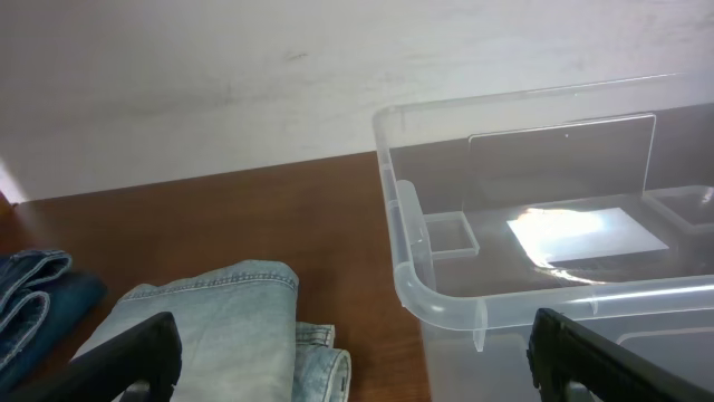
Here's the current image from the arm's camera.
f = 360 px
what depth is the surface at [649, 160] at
38.9 cm
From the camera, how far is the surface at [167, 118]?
57.1 cm
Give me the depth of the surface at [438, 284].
33.7 cm
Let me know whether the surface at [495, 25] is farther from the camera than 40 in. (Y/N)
N
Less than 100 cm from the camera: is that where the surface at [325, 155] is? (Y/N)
Y
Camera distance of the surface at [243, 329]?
26.4 cm
